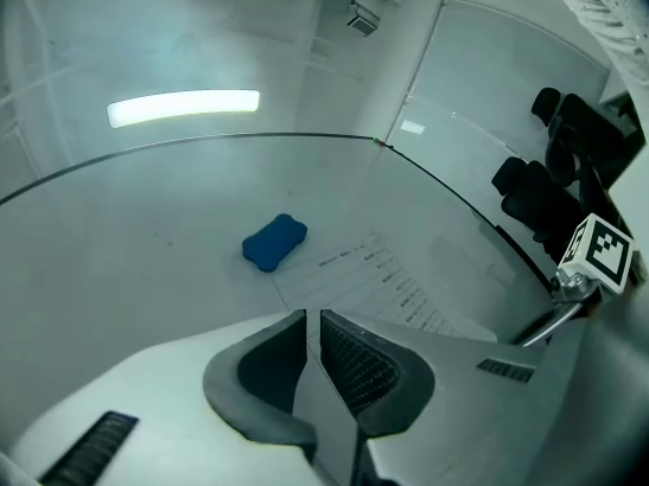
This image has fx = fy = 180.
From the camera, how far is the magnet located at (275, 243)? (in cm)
18.8 cm

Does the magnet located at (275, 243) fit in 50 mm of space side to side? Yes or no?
yes

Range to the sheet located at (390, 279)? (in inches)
8.0 in

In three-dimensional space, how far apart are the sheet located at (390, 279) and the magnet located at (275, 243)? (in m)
0.143 m

